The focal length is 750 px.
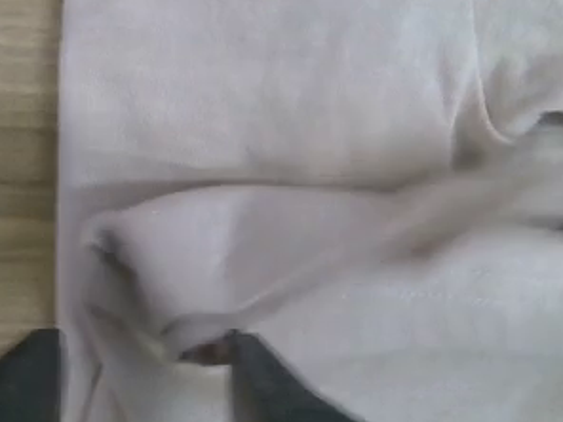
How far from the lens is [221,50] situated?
0.154m

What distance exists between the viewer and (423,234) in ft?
0.579

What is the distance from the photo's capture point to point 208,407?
0.568ft

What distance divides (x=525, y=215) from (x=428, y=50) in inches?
2.01

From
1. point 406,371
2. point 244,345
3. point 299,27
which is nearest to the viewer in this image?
point 244,345

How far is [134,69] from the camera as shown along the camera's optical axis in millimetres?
153

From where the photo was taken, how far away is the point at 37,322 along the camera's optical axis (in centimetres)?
17.2

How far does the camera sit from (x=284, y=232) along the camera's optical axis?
166 mm

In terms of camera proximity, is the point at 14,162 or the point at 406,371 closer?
the point at 14,162

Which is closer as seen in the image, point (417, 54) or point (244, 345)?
point (244, 345)

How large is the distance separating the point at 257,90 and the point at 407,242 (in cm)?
5.0

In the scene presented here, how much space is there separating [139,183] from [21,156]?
2.8cm

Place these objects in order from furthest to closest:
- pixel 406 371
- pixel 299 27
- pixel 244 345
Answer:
pixel 406 371, pixel 299 27, pixel 244 345

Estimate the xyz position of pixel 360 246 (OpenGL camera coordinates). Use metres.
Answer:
(0.017, -0.008, -0.171)

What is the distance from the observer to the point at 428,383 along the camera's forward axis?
7.51 inches

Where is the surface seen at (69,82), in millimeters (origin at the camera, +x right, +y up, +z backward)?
(-44, 27, -152)

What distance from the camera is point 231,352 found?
0.138 m

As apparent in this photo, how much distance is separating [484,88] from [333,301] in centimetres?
5.6

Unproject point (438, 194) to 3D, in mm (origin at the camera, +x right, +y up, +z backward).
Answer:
(35, 3, -177)

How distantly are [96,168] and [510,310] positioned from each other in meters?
0.102

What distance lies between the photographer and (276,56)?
0.516 ft

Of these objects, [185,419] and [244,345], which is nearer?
[244,345]

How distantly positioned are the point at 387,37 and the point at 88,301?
3.36 inches
